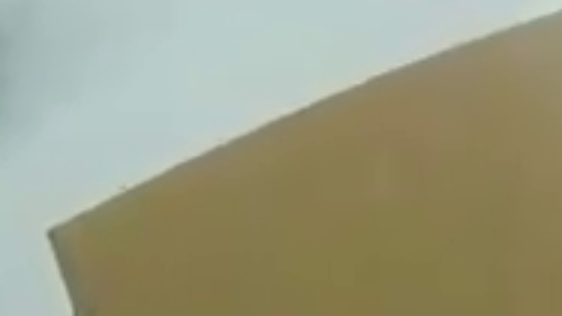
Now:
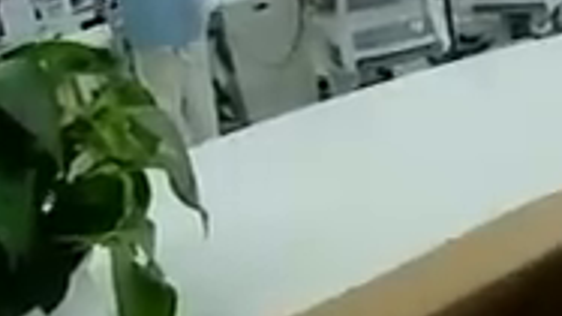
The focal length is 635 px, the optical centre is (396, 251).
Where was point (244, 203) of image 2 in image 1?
out of view
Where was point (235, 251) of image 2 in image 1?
out of view
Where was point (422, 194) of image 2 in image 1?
out of view
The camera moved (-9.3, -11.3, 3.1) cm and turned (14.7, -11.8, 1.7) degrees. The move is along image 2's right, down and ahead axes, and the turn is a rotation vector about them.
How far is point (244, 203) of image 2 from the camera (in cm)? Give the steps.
Match in image 1: out of view, so can't triangulate
Estimated depth: about 74.6 cm
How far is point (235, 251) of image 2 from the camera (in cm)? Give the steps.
Match in image 1: out of view, so can't triangulate
Estimated depth: about 64.9 cm
